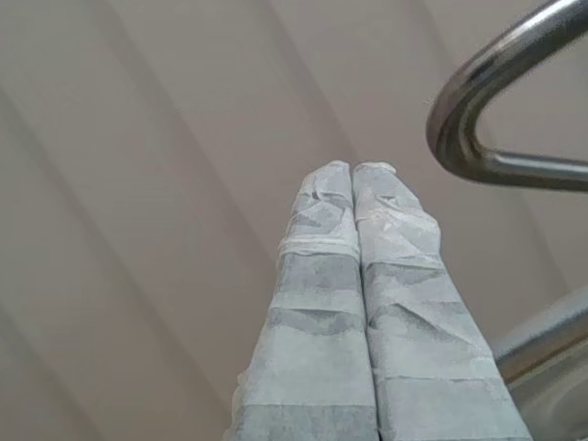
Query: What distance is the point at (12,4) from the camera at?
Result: Roughly 12.3 inches.
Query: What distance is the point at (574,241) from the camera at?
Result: Roughly 14.3 inches.
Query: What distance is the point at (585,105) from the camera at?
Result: Roughly 13.3 inches.
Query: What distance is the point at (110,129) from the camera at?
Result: Roughly 13.0 inches.
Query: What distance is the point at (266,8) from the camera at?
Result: Roughly 12.5 inches.
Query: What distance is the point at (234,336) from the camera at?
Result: Roughly 14.7 inches.
